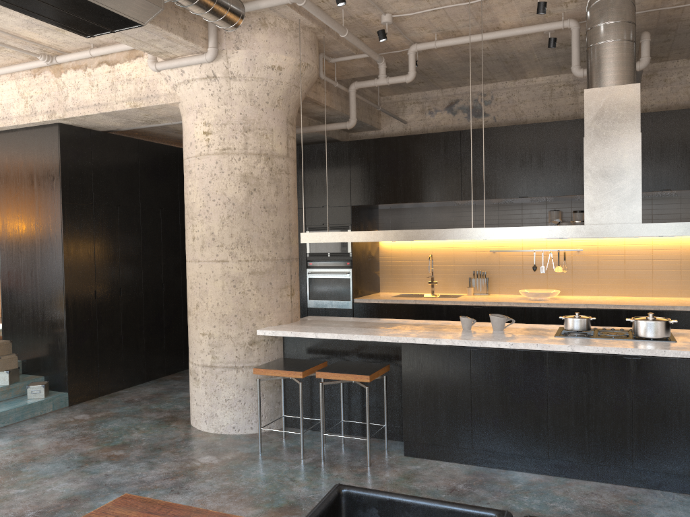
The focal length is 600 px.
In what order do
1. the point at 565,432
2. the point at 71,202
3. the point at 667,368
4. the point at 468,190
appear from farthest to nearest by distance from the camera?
the point at 468,190
the point at 71,202
the point at 565,432
the point at 667,368

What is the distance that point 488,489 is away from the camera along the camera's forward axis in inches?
160

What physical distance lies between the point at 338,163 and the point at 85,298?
3491mm

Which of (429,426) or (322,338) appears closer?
(429,426)

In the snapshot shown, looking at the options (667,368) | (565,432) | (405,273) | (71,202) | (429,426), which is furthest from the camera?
(405,273)

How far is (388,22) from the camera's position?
5.49 metres

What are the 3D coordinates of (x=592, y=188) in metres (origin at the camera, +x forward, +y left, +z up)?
(4.35, -1.80, 0.51)

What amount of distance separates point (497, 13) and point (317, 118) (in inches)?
114

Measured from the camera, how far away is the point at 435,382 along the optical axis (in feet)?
15.0

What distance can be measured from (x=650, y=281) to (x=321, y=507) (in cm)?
641

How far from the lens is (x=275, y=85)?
17.5 feet

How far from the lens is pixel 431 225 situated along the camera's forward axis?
8.42 meters

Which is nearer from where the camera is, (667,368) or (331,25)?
(667,368)

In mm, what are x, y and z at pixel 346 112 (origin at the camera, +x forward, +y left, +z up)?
(7561, -21, 1854)

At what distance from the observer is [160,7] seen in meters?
3.55

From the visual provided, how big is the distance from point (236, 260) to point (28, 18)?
106 inches

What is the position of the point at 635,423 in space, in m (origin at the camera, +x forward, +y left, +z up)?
(4.02, -1.95, -1.11)

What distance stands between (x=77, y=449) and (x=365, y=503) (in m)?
3.65

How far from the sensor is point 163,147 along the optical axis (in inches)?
305

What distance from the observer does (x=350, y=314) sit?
7.86m

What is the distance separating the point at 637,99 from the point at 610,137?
12.2 inches

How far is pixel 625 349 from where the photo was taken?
13.2ft

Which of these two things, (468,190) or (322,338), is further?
(468,190)
